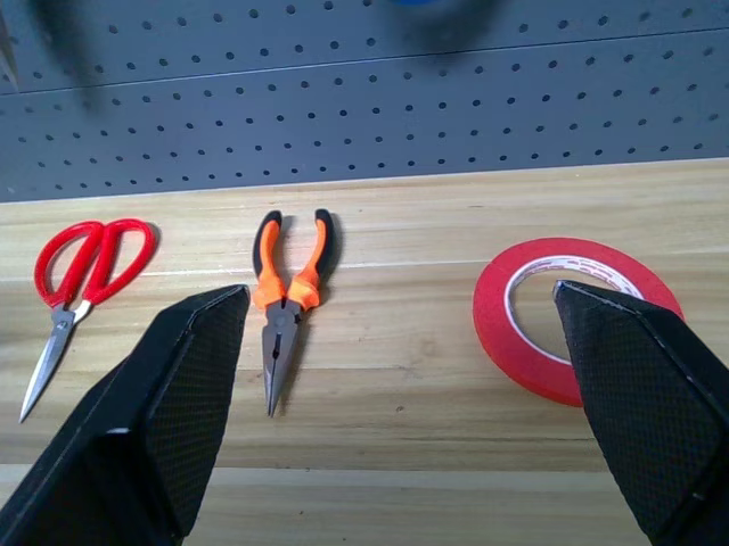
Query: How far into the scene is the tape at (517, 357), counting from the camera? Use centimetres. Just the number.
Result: 24.2
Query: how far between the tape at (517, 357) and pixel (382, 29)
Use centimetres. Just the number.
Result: 22.5
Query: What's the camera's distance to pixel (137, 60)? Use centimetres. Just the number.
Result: 31.4
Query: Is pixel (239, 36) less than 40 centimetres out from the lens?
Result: Yep.
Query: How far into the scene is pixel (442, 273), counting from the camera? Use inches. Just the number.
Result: 11.8
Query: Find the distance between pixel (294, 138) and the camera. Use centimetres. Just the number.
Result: 35.8
